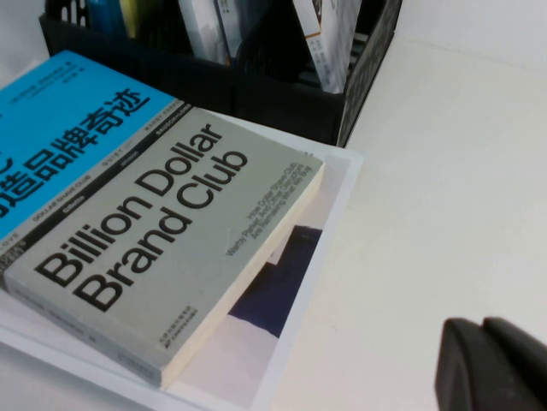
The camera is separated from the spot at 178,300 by 0.28 m.
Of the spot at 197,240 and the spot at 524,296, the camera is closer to the spot at 197,240.
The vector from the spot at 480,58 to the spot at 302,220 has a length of 0.36 m.
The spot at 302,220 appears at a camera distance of 0.35 m.
